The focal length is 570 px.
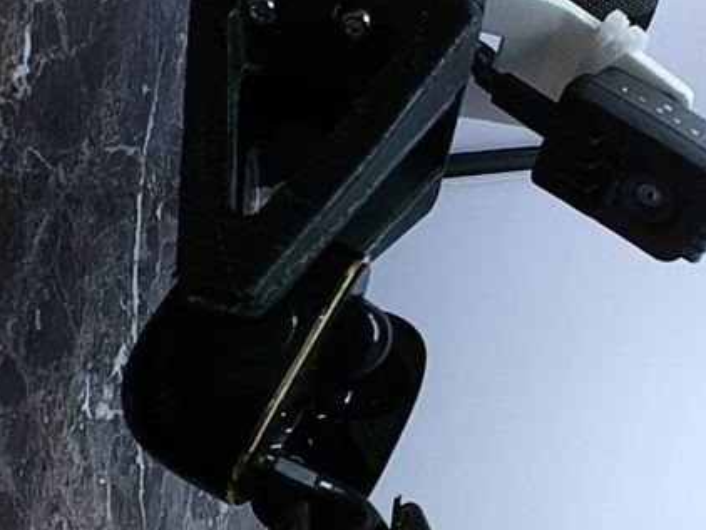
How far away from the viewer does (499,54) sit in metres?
0.149

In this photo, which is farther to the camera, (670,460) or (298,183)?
(670,460)

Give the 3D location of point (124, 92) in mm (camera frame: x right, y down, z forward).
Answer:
(-120, -90, 276)

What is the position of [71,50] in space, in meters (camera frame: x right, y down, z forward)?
(-0.126, -0.095, 0.223)

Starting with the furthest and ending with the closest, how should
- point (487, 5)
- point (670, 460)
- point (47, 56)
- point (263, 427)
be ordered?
point (670, 460), point (47, 56), point (487, 5), point (263, 427)

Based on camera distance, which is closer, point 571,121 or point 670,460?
point 571,121

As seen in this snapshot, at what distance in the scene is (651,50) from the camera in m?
0.722

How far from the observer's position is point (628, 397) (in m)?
0.722

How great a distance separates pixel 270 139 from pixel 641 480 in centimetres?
74.9

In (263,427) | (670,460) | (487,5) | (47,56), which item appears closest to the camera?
(263,427)

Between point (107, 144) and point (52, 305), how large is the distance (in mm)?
92

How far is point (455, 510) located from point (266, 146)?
681 mm

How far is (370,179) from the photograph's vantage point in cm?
10.6

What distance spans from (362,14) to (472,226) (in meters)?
0.798

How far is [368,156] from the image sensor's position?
0.102 meters

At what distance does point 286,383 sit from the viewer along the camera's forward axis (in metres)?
0.090

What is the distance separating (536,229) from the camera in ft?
2.849

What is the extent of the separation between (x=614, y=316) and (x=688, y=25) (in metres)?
0.440

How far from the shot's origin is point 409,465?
72.2 centimetres

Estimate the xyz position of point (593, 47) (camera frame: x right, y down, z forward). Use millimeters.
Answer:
(64, -57, 135)

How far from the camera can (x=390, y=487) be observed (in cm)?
71.2

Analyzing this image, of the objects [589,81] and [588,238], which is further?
[588,238]

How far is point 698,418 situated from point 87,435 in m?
0.772
